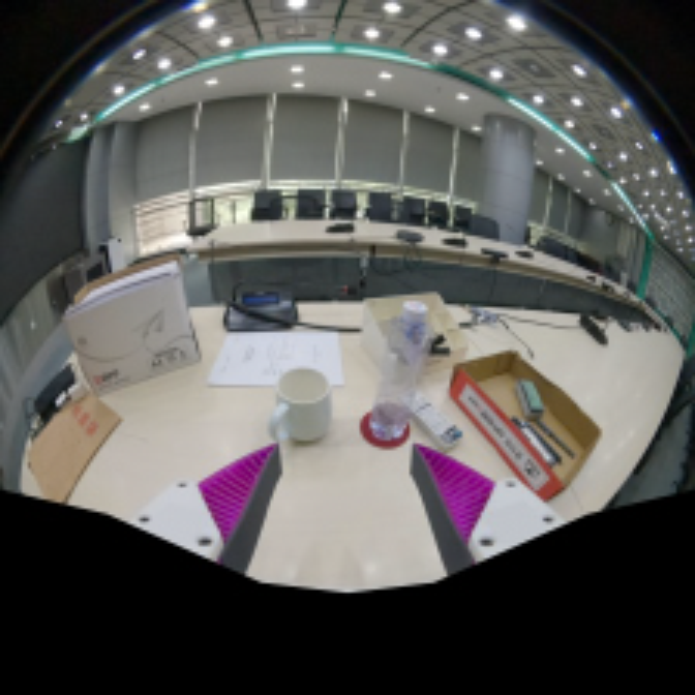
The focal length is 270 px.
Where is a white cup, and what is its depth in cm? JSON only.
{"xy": [305, 408], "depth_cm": 37.7}
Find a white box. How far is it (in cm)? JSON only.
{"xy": [128, 327], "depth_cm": 41.8}
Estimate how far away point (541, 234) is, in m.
6.091
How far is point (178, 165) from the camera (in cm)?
321.8
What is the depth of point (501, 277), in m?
2.475
